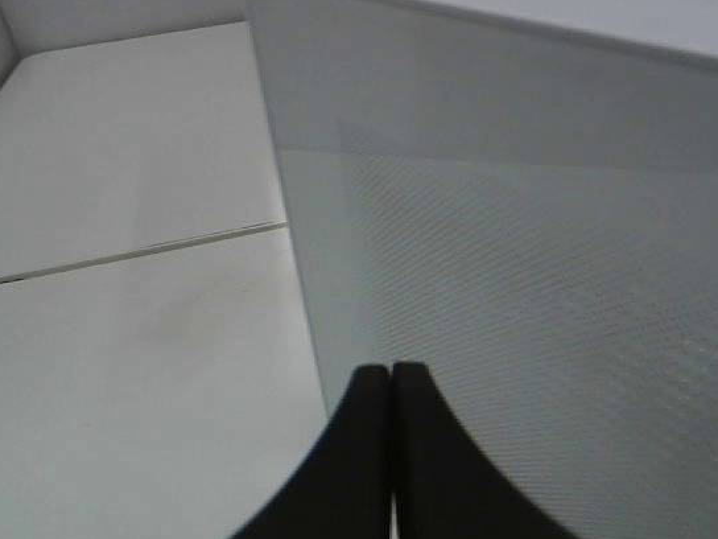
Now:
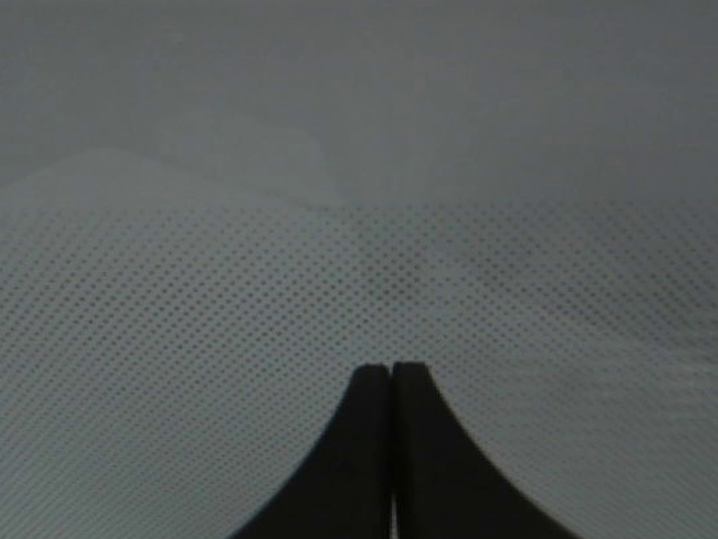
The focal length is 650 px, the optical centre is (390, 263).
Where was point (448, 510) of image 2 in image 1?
on the gripper
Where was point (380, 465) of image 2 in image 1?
on the gripper
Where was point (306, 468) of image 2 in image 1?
on the gripper
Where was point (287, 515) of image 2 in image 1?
on the gripper
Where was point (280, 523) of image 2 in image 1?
on the gripper
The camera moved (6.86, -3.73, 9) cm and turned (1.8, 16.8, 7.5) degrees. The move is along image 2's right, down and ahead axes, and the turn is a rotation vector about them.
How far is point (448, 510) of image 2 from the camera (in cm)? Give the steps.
In image 1: it moves with the camera, so can't triangulate
Depth by eye ~ 7.3 cm
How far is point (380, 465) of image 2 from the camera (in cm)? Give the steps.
In image 1: it moves with the camera, so can't triangulate
Depth by eye ~ 8.7 cm
